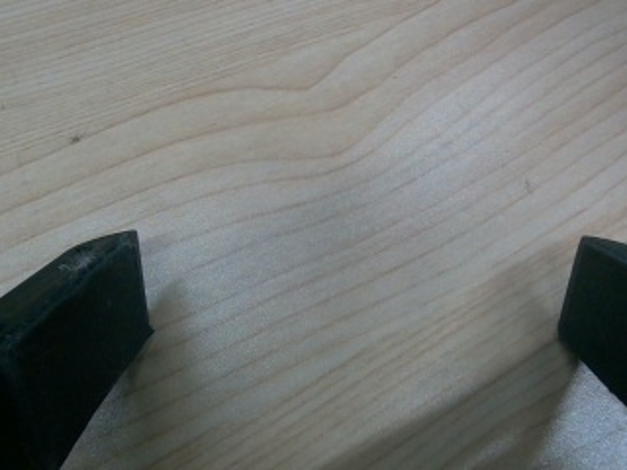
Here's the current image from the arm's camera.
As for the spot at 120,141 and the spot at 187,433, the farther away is the spot at 120,141.
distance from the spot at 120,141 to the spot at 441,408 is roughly 4.2 inches
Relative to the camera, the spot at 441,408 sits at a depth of 3.5 inches.
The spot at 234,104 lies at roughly 4.8 inches from the camera.
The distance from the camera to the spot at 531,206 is 4.3 inches.
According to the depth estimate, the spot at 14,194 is 4.3 inches from the camera.
